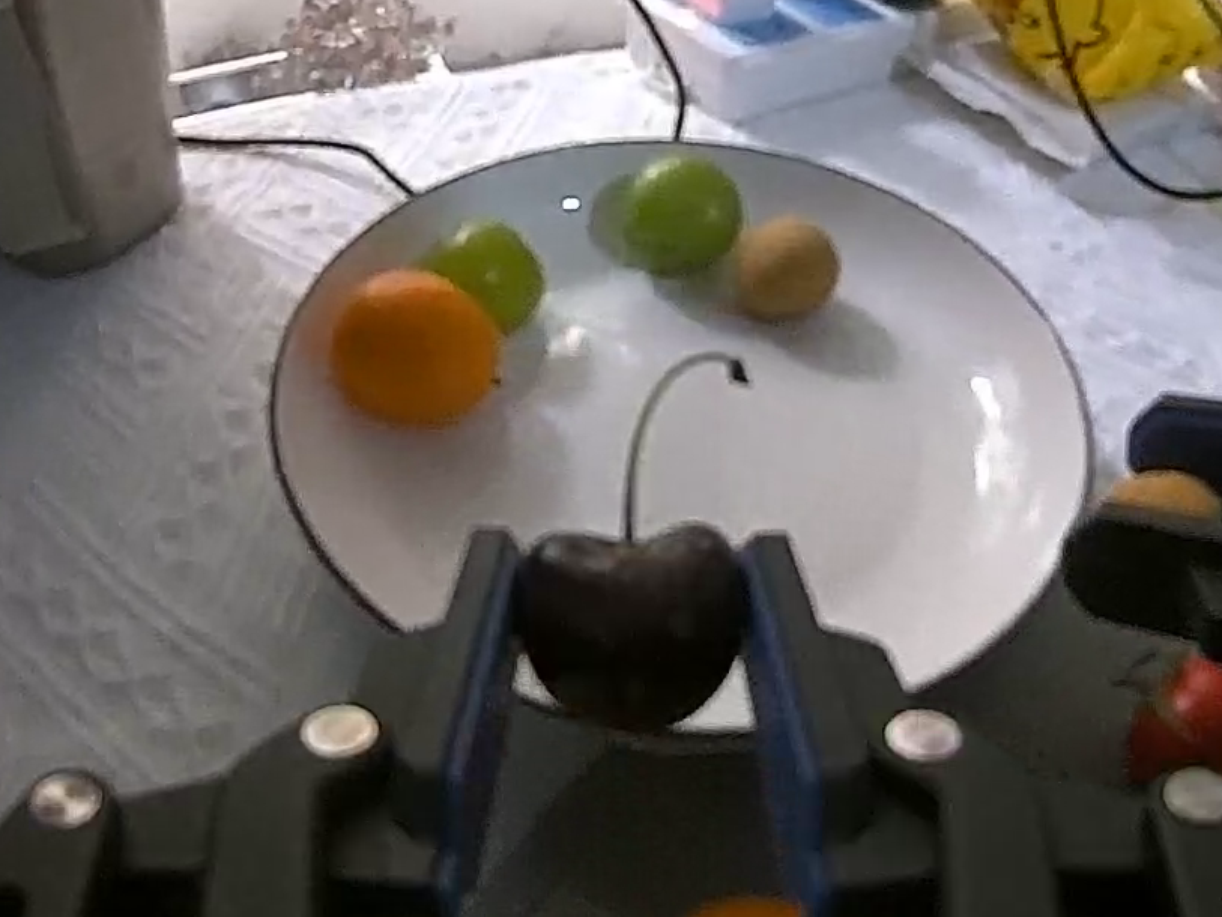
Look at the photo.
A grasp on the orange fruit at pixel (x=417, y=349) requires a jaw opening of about 0.037m.
